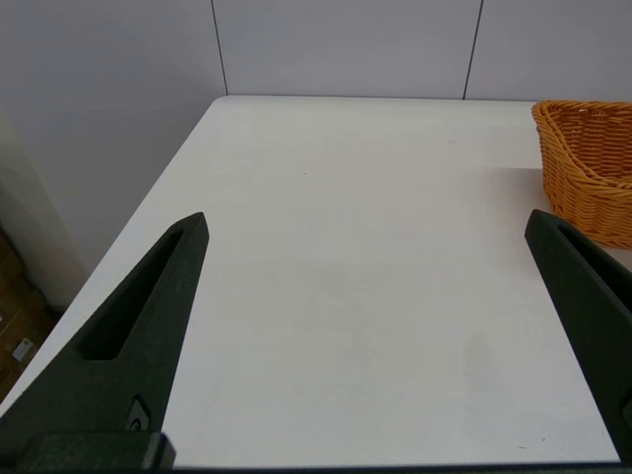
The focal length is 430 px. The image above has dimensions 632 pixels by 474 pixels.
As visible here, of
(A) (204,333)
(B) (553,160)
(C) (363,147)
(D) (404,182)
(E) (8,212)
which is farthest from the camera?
(E) (8,212)

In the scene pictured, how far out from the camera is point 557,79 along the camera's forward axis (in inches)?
26.05

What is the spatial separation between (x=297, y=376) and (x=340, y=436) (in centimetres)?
5.4

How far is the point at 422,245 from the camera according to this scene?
0.427 metres

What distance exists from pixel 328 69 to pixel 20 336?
106.9 cm

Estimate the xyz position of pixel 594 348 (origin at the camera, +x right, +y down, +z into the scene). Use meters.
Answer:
(0.060, 0.024, 0.087)

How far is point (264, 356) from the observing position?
0.330 meters

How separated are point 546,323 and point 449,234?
0.430 feet

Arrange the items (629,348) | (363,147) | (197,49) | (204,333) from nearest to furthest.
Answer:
(629,348), (204,333), (363,147), (197,49)

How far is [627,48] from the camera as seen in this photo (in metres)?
0.619

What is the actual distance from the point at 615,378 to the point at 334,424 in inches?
9.25

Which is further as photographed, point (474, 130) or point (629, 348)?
point (474, 130)

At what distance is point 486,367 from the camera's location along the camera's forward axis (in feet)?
1.041

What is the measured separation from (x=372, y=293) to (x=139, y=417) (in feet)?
1.025

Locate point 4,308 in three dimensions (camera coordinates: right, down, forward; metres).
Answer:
(-0.773, 0.179, 1.095)

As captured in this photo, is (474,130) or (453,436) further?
(474,130)

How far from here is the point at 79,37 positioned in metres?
0.682

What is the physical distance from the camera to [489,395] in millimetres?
300

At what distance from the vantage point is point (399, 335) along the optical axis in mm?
342

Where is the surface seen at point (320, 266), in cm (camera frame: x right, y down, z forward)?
(0.5, 2.9, 40.5)

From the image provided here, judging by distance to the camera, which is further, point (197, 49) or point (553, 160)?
point (197, 49)

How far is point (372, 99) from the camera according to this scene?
0.706m

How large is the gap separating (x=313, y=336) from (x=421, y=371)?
0.089 metres
